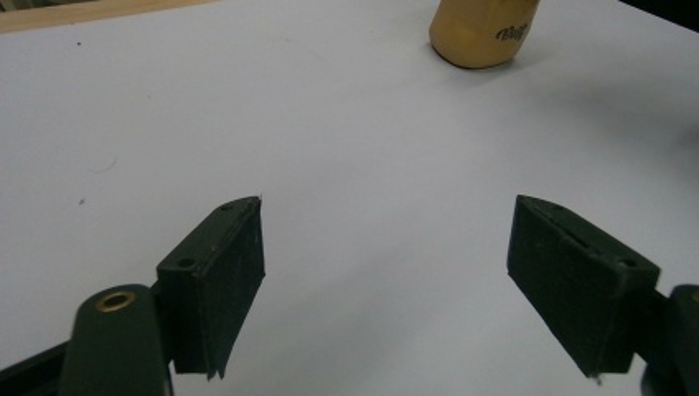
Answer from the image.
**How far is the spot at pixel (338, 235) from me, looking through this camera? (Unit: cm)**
About 19.0 centimetres from the camera.

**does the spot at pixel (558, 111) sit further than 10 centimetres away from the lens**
yes

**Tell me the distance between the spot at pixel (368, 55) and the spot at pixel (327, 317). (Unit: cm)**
About 23.8 centimetres, straight-line.

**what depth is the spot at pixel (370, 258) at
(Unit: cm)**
Approximately 18.3 centimetres.

